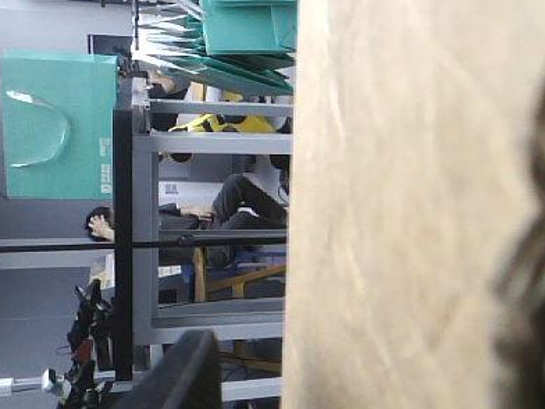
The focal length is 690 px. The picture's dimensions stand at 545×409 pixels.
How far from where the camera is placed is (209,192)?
3.892 metres

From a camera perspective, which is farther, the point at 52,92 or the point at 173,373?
the point at 52,92

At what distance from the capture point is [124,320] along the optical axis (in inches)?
70.14

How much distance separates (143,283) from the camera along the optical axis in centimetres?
182.8

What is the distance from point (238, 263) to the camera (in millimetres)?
3593

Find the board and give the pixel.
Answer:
(408,248)

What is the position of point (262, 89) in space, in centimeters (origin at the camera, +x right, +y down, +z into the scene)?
(-3.1, -34.8, 208.2)

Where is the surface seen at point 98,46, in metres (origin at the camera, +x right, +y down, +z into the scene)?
(-1.281, -1.168, 5.186)

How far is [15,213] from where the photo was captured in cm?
530.1

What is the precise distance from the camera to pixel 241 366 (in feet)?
9.518

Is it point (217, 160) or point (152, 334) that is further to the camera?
point (217, 160)

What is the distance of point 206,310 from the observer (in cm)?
223.9

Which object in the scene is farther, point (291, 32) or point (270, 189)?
point (270, 189)

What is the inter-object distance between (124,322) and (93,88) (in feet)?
2.340

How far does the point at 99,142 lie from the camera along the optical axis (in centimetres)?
210.3

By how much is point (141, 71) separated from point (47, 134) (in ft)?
1.101

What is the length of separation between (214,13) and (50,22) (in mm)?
3732

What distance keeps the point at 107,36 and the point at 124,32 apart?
12.5 centimetres
